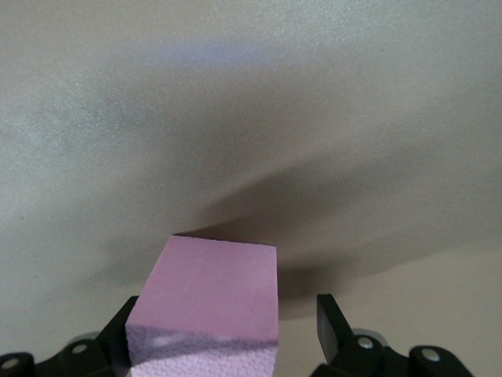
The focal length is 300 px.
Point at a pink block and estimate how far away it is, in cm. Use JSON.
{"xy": [205, 316], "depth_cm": 11.9}
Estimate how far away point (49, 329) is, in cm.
21.3
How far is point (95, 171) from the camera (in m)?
0.159
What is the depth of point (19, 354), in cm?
10.1
